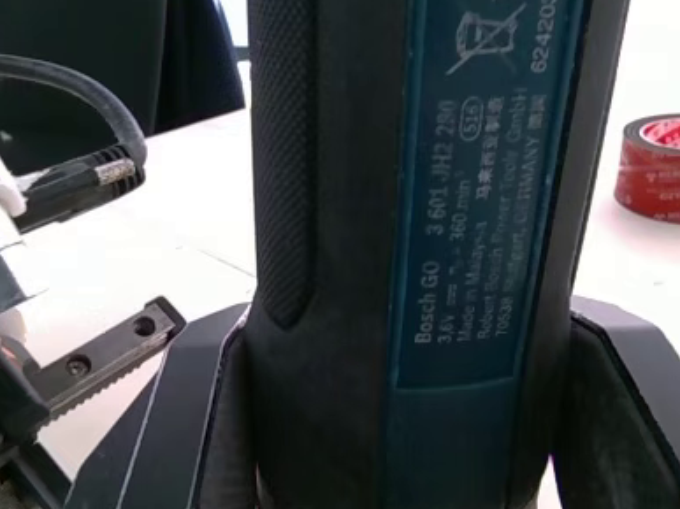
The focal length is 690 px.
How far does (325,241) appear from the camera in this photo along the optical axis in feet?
0.213

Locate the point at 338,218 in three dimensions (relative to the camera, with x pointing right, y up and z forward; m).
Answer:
(0.000, 0.003, 0.064)

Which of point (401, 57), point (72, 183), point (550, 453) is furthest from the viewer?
point (72, 183)

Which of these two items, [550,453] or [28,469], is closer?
[550,453]

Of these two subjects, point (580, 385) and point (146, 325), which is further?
point (146, 325)

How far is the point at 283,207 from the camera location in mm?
67

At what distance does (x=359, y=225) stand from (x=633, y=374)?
0.031 m

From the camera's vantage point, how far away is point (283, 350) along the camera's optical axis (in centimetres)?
7.3

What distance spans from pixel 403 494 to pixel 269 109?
0.042m

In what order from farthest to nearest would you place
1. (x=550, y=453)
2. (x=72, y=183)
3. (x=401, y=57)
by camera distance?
(x=72, y=183) → (x=550, y=453) → (x=401, y=57)

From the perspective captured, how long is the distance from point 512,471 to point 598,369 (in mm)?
15

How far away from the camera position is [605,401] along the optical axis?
6.9 centimetres

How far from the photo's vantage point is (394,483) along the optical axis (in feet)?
0.238

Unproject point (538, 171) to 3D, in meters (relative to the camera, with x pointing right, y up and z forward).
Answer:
(0.018, 0.007, 0.063)

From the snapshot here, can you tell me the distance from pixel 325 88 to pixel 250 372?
35 mm

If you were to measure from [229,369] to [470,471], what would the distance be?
0.028m

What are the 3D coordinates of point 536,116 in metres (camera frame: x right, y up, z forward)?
(0.017, 0.012, 0.062)

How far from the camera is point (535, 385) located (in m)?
0.073

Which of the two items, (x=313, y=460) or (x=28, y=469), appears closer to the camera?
(x=313, y=460)

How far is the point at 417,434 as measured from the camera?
0.070m

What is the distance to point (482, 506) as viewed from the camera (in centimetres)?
7.6

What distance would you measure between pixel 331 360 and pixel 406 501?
0.061ft

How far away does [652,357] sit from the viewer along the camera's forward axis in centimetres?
7.0
